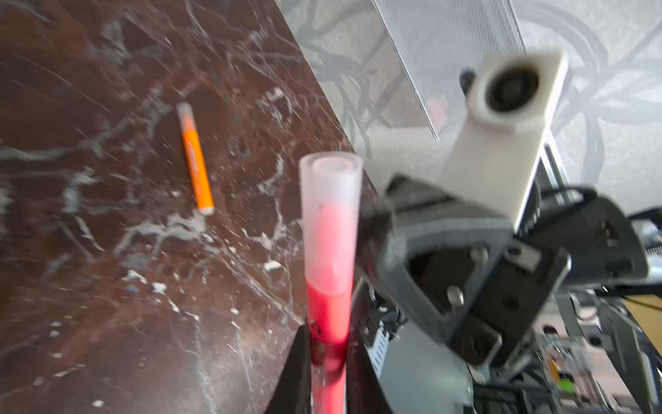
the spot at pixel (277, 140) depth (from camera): 41.5 centimeters.
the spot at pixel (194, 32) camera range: 35.0 centimeters.
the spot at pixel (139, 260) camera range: 22.0 centimeters.
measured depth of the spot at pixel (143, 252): 22.4 centimeters.
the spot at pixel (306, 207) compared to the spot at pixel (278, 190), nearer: The spot at pixel (306, 207).
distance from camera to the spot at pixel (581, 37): 43.1 centimeters.
